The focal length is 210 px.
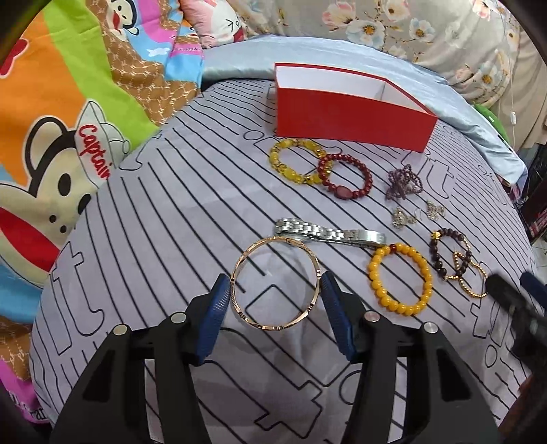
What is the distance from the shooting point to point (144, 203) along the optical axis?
0.177m

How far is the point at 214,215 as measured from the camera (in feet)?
0.574

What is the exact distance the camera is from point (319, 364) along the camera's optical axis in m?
0.107

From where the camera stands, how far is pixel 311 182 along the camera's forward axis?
200 mm

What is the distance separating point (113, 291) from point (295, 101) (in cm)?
25.9

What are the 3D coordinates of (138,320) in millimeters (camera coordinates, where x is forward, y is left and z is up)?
(117, 98, -71)

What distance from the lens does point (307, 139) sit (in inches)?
9.79

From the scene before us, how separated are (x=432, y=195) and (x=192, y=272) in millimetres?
266

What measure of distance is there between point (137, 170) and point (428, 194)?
34.4cm

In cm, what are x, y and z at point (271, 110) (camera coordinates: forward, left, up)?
(29.7, 0.4, 17.5)

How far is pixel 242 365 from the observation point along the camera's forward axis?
0.107 metres

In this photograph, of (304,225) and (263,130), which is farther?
(263,130)

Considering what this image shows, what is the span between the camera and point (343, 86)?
1.121ft

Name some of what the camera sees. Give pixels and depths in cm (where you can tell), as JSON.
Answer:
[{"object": "grey striped bedsheet", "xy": [171, 211], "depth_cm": 17.5}, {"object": "rose-gold bangle", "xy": [239, 273]}, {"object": "red bead bracelet", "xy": [362, 170]}, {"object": "yellow bracelet", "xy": [277, 160]}, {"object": "silver watch", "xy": [328, 232], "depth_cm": 16.6}, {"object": "open red box", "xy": [345, 116], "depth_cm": 22.5}]

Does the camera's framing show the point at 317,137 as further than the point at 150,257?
Yes

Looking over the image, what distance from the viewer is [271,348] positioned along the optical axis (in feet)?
0.377

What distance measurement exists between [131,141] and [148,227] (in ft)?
0.547

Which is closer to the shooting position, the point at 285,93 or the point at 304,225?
the point at 304,225
